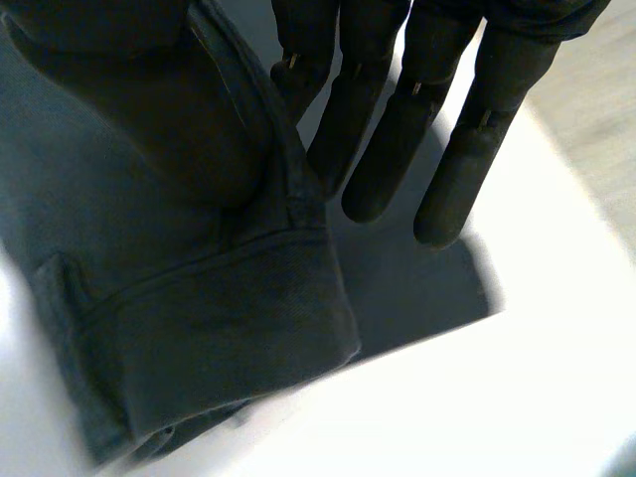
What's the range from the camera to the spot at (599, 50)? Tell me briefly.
About 51.0 cm from the camera.
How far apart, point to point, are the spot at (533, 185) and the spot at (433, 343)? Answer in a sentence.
It's about 26.8 cm.
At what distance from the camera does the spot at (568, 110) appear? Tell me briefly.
55.1 cm from the camera.
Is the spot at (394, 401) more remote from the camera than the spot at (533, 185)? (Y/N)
N
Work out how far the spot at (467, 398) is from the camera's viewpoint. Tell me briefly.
Roughly 36.1 cm.
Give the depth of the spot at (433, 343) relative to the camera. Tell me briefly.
Estimated at 36.2 cm.
